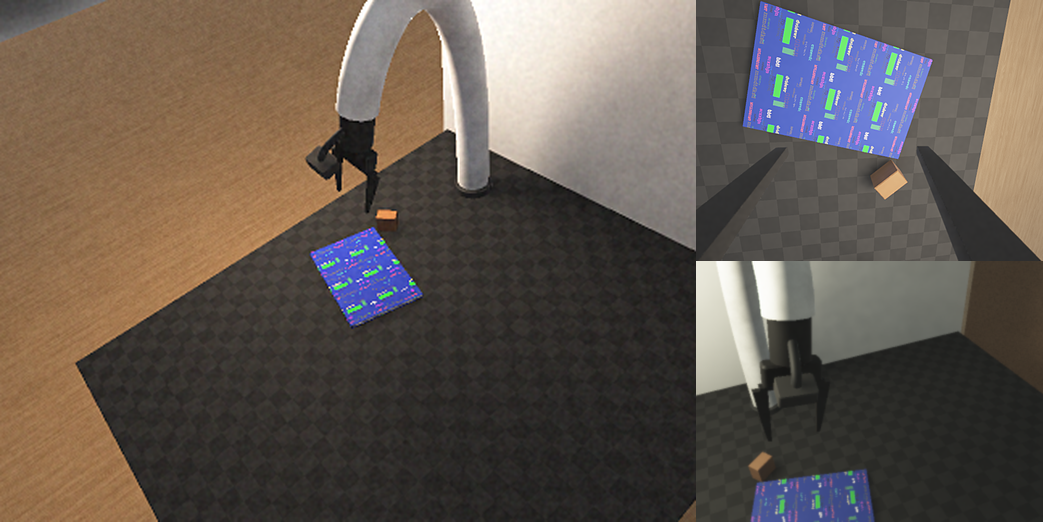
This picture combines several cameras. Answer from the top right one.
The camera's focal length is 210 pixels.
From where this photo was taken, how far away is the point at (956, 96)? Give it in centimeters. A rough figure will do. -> about 35 centimeters
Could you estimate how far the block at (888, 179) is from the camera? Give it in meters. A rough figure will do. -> about 0.33 meters
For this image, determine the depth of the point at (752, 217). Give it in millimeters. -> about 358 millimeters
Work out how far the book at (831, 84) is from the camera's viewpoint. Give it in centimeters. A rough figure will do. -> about 30 centimeters
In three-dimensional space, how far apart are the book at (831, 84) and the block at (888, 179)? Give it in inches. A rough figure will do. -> about 7 inches
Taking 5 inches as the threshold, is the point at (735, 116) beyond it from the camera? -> yes
